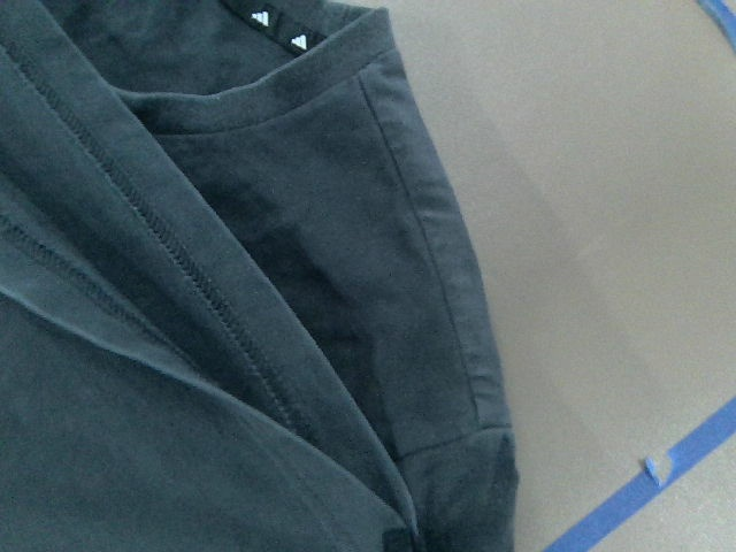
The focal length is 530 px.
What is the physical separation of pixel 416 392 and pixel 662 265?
0.344ft

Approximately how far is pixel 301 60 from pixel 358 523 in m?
0.15

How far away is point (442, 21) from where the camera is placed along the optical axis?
0.21 metres

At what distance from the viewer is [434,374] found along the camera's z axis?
182mm

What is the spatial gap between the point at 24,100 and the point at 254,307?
0.10m

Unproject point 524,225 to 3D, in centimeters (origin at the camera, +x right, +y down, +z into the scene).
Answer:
(5.9, -1.8, 20.1)

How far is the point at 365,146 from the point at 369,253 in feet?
0.13

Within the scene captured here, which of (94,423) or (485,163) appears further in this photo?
(485,163)

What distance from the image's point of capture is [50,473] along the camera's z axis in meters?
0.17

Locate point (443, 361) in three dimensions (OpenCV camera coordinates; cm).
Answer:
(2.5, 3.0, 18.3)

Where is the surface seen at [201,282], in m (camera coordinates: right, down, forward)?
(-0.054, 0.003, 0.170)

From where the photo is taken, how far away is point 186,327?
17.1 centimetres

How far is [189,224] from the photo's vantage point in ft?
0.57

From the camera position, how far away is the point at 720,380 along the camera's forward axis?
19.6 cm

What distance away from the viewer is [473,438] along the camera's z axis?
0.574 ft

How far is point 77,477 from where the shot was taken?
168 mm

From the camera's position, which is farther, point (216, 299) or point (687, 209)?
point (687, 209)

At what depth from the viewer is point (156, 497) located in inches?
6.60

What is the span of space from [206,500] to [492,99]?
6.84 inches

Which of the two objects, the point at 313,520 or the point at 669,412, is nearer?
the point at 313,520
